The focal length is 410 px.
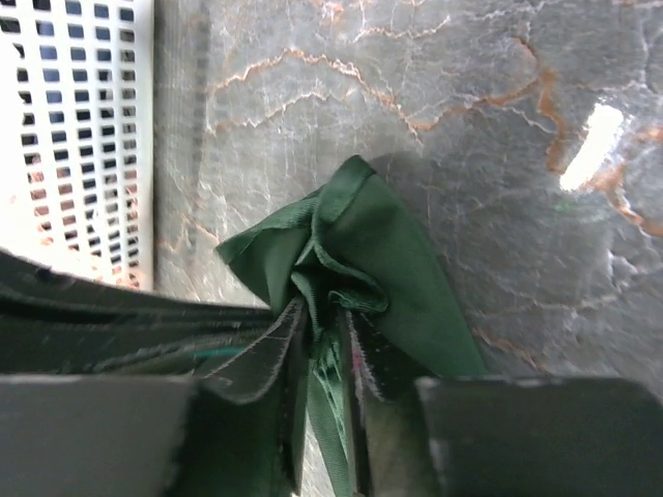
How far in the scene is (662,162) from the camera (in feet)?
0.259

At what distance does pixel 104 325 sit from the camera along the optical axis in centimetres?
11.3

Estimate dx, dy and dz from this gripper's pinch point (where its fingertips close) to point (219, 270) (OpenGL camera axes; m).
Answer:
(-0.064, 0.008, -0.094)

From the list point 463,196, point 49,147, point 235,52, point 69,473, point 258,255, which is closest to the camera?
point 69,473

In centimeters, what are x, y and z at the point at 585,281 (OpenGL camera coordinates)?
(6.0, -0.7, -9.4)

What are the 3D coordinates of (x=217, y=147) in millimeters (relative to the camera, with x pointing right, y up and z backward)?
(-60, 54, -215)

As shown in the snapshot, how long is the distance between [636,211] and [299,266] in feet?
0.294

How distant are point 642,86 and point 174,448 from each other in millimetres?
100

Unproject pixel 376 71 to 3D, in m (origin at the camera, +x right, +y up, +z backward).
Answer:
(0.015, 0.056, -0.127)

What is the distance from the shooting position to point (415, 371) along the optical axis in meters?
0.081

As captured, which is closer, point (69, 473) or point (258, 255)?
point (69, 473)

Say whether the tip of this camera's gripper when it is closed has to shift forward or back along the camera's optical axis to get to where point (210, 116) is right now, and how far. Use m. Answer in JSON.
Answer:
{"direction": "forward", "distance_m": 0.065}

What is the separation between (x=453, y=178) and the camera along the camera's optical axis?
0.114 metres

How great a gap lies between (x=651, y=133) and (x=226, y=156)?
0.176 meters

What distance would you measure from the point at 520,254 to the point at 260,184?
123 mm

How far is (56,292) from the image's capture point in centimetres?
11.1

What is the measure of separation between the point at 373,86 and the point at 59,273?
0.364ft

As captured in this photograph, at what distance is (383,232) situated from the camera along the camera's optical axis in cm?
12.4

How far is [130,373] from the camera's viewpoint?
111 millimetres

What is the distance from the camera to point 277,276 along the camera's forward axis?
0.140m

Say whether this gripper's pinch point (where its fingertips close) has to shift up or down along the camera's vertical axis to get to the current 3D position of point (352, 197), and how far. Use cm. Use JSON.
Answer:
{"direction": "up", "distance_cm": 3.7}

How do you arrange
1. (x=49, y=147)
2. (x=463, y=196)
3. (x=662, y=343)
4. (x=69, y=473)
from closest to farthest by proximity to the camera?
(x=69, y=473)
(x=662, y=343)
(x=463, y=196)
(x=49, y=147)

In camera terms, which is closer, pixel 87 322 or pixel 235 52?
pixel 87 322

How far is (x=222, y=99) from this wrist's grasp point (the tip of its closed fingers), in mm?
121

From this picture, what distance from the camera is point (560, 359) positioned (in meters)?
0.101

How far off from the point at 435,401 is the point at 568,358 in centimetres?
8.5

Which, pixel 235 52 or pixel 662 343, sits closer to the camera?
pixel 662 343
